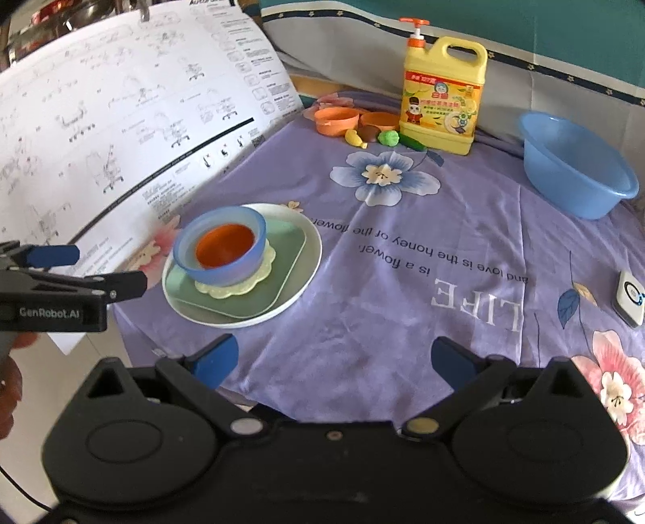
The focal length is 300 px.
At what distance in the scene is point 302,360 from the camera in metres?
0.254

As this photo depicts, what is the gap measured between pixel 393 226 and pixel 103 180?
45.4 centimetres

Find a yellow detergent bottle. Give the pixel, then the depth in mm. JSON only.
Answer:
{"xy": [442, 93], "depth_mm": 441}

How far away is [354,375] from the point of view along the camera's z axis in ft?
0.799

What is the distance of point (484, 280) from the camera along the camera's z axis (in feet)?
1.020

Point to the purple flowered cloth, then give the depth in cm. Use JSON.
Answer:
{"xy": [403, 282], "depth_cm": 31.1}

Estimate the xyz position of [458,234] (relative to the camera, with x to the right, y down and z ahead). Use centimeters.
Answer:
(16.2, -4.2, 36.3)

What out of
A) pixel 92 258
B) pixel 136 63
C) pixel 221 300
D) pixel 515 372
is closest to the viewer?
pixel 515 372

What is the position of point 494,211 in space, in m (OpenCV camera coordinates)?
(0.240, -0.081, 0.395)

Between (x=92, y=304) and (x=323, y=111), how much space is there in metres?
0.597

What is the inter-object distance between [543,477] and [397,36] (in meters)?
0.756

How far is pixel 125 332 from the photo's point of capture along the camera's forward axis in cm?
28.5

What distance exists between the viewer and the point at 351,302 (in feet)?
0.972

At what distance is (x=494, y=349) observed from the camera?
0.826 feet

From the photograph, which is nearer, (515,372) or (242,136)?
(515,372)

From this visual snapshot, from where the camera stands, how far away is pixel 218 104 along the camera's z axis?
528 mm

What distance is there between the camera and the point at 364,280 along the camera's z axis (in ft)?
1.026

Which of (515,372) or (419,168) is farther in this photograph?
(419,168)

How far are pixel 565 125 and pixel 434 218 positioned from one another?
43.5 cm

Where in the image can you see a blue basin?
(577, 169)
